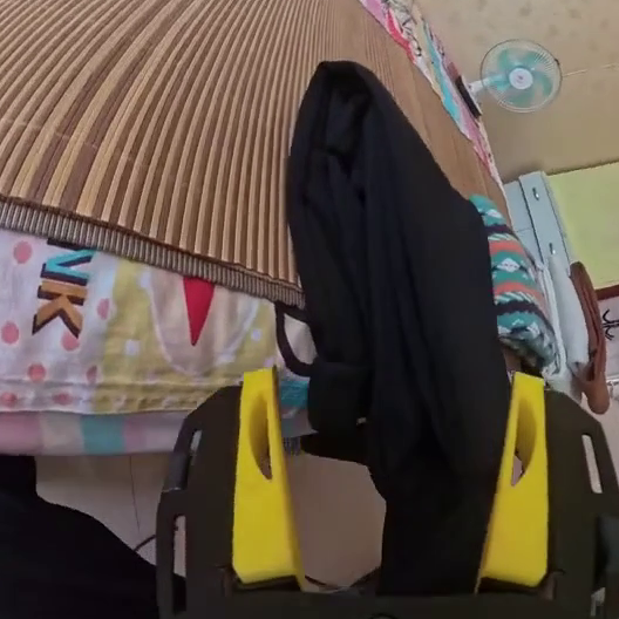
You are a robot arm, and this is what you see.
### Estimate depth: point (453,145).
866 millimetres

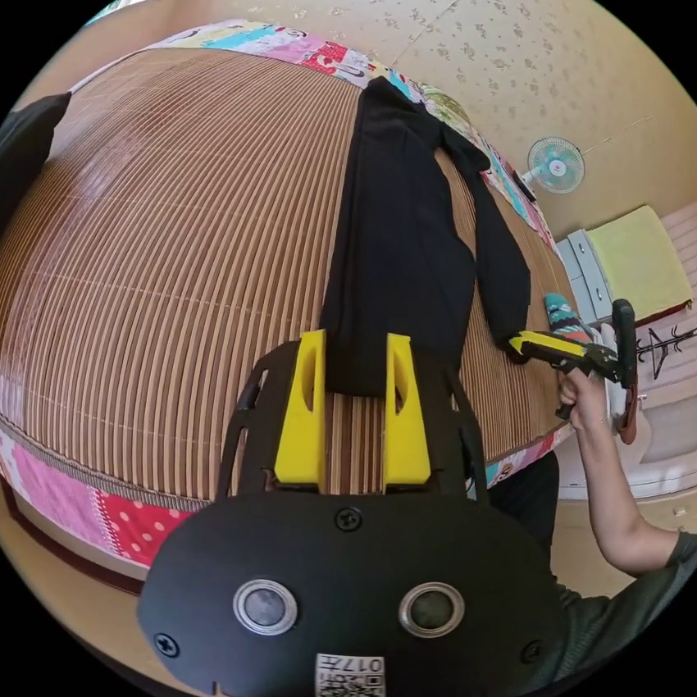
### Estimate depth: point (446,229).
340 millimetres

